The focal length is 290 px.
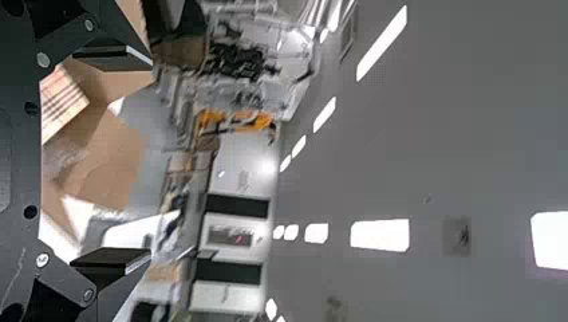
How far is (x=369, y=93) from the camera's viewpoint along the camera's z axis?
3.933m

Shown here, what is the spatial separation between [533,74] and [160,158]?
4.017m

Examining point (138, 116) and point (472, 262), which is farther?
point (138, 116)

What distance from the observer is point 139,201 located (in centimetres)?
351.3

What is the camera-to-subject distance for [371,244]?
3.291 meters

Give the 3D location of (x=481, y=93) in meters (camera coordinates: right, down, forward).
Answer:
(1.379, -0.466, 2.009)

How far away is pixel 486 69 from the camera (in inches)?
78.07

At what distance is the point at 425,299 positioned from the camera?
2.292 m

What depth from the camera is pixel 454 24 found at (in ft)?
7.806

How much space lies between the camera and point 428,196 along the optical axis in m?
2.436

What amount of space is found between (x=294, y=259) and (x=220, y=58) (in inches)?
205.42

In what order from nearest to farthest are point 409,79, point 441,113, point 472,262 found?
1. point 472,262
2. point 441,113
3. point 409,79

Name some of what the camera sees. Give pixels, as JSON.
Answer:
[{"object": "plaid box", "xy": [59, 103]}, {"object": "cardboard box", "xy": [114, 161]}]

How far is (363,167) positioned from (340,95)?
1.765 meters

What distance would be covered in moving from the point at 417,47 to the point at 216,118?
467.1 centimetres

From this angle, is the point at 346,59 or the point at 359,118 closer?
the point at 359,118

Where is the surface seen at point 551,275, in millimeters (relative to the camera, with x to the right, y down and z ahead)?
(1309, 568, 1412)

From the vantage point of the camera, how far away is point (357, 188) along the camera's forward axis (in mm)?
3917
